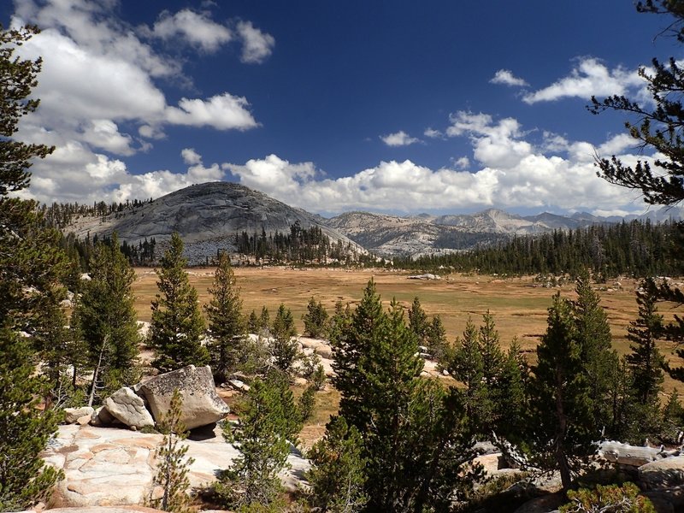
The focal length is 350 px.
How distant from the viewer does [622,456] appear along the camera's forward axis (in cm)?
1973

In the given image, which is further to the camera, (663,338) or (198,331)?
(198,331)

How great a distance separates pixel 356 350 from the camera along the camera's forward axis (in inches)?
993

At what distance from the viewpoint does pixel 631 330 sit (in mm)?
34469

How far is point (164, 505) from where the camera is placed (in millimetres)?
12438

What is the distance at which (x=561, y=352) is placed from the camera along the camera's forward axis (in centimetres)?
1750

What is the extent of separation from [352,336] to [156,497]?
46.0 feet

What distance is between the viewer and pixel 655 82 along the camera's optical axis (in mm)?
12133

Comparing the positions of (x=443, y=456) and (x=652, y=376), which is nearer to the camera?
(x=443, y=456)

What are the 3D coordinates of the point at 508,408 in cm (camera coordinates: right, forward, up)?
(1401, 2983, -1278)

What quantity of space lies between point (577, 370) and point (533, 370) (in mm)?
3702

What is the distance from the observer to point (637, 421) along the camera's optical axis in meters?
30.3

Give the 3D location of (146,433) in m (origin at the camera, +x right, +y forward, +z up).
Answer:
(-11.56, 20.95, -10.50)

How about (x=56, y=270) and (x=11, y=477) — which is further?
(x=56, y=270)

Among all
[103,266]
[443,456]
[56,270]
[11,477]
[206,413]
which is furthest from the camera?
[103,266]

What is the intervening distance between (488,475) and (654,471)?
9664 millimetres

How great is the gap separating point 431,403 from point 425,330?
4487 centimetres

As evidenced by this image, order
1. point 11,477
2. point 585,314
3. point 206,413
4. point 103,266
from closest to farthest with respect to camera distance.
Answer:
point 11,477
point 206,413
point 585,314
point 103,266

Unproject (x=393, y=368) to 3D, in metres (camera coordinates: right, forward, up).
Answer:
(2.80, 19.19, -6.05)

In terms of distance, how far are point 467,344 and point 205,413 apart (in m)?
21.5

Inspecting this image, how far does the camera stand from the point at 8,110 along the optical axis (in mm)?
14398

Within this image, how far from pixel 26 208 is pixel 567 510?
20463mm

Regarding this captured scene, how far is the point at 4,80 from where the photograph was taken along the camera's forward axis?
1423cm
